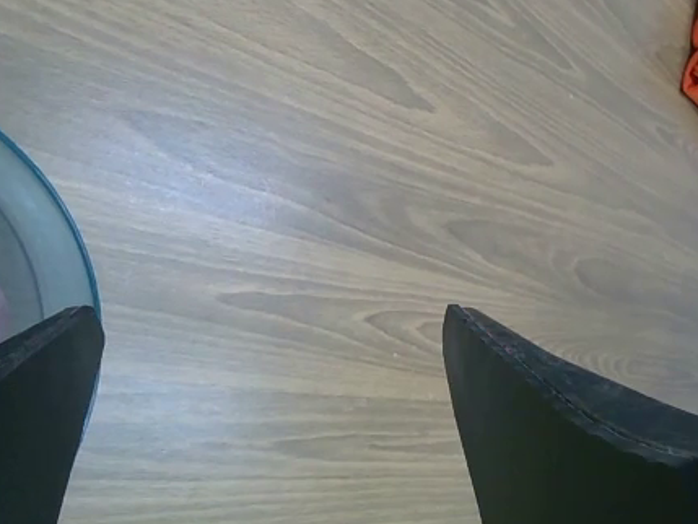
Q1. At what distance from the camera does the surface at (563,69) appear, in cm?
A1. The camera is 47.0 centimetres from the surface at (563,69).

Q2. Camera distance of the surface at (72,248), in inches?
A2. It's 6.9 inches away.

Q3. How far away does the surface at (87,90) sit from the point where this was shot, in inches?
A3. I'd say 9.7 inches.

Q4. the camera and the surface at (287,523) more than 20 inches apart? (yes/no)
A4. no

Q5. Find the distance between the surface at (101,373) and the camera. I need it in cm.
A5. I'd estimate 26.3 centimetres.

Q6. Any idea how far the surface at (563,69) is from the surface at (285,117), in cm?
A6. They're about 25.3 centimetres apart.

